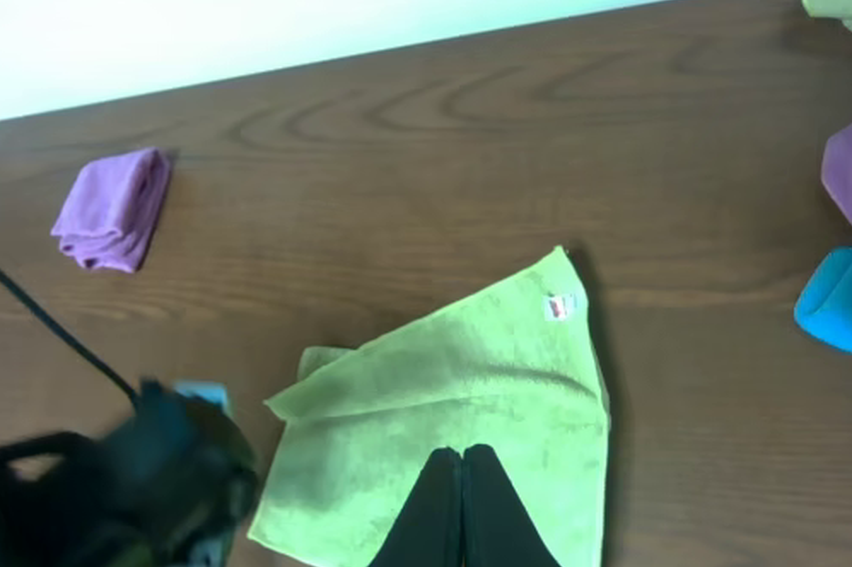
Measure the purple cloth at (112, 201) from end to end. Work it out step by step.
Real span ≈ 14.7 cm
Opposite edges: (89, 269), (129, 154)
Span in pixels = √((129 - 89)² + (269 - 154)²) = 122 px
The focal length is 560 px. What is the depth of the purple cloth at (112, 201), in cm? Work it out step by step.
Distance = focal length · real span / span in pixels = 560 · 14.7 / 122 = 67.5 cm
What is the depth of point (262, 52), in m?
0.74
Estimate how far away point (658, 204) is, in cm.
48.4
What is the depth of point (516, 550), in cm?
6.1
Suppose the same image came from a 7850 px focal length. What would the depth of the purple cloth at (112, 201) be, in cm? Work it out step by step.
Distance = focal length · real span / span in pixels = 7850 · 14.7 / 122 = 945.9 cm
